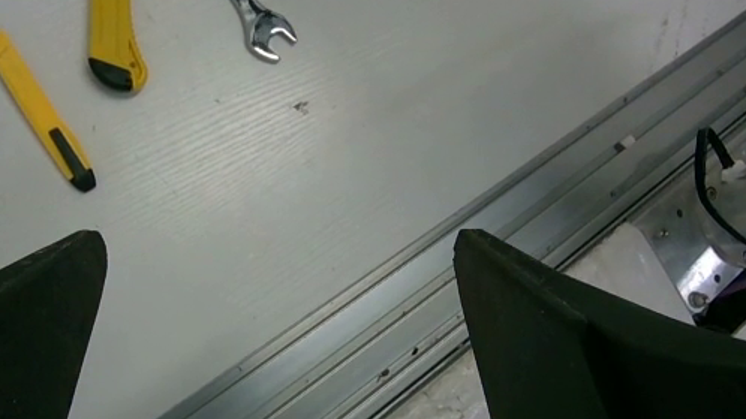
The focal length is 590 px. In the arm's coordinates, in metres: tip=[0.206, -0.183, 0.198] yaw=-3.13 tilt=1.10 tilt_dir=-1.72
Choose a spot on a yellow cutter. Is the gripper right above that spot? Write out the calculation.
Yellow cutter: pixel (54, 135)
Where the gripper would land: (186, 267)
Error right in the picture ≈ -0.075 m
Error up in the picture ≈ 0.071 m
Picture right, in the arm's axes = (cos(yaw), sin(yaw)) = (cos(-3.13), sin(-3.13)) = (-1.000, -0.012)
Picture up, in the arm's axes = (-sin(yaw), cos(yaw)) = (0.012, -1.000)
Move = error right × picture right + error up × picture up = -0.075 × (-1.000, -0.012) + 0.071 × (0.012, -1.000) = (0.076, -0.070) m
Target = tip + move = (0.206, -0.183) + (0.076, -0.070) = (0.282, -0.253) m
Distance to move = √(0.076² + (-0.070)²) = 0.103 m
Lined up (within 0.02 m)? 0.103 ≥ 0.02, so no
